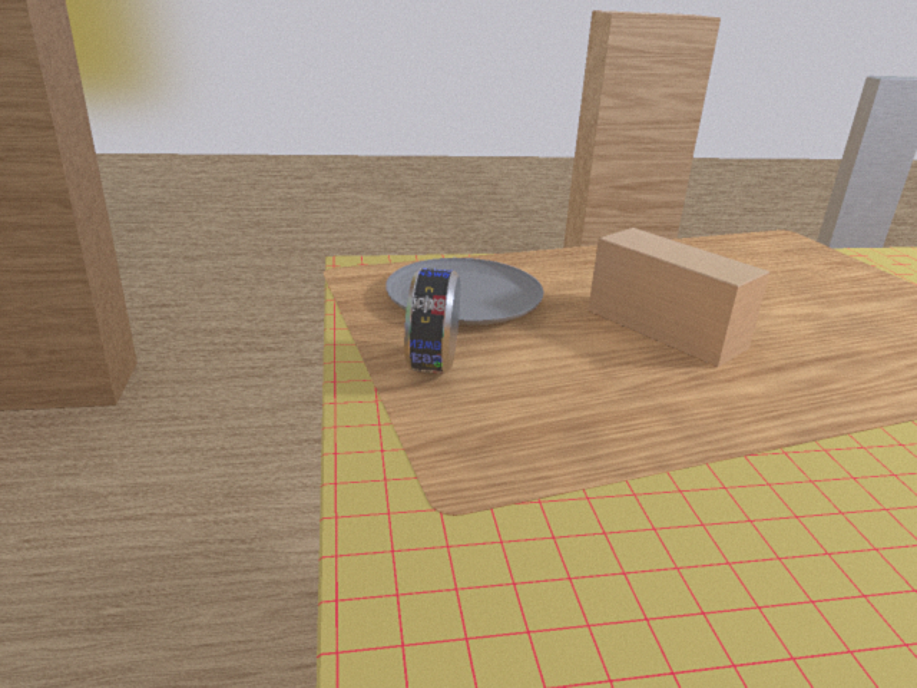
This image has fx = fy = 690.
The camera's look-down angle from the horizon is 28 degrees.
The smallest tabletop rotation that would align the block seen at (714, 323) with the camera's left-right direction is 48 degrees.
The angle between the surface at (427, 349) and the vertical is 5 degrees.
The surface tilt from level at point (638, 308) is 90 degrees.
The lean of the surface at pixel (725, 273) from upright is 89 degrees.
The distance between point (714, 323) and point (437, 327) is 0.247 metres.
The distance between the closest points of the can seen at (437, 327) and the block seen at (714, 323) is 0.158 metres.
